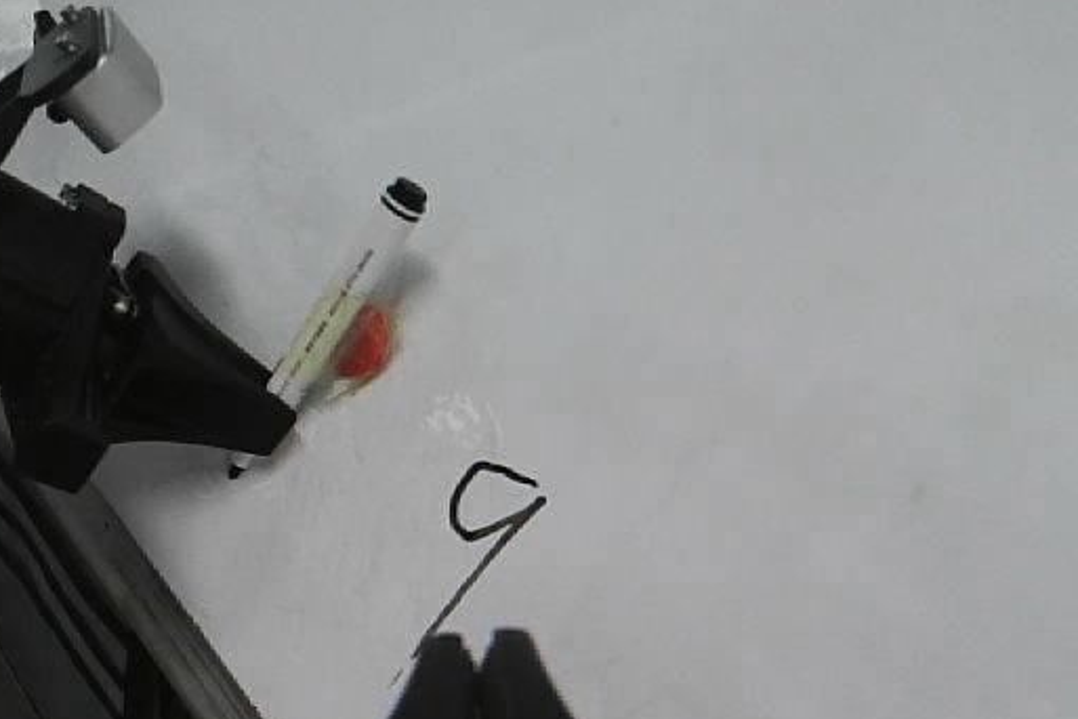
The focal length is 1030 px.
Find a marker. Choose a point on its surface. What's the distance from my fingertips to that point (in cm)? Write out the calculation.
Where the fingertips would meet: pixel (487, 705), depth ≈ 11.7 cm
Marker: pixel (400, 207), depth ≈ 36.5 cm
Ahead = object depth − fingertip depth = 36.5 − 11.7 = 24.8 cm
Right of the fingertips ≈ -2.9 cm
Down from the fingertips ≈ -10.9 cm
Straight-line distance = √(ahead² + right² + down²) = √(24.8² + (-2.9)² + (-10.9)²) = 27.2 cm
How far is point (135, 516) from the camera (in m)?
0.42
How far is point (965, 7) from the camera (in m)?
0.31
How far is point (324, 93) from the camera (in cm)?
43.2
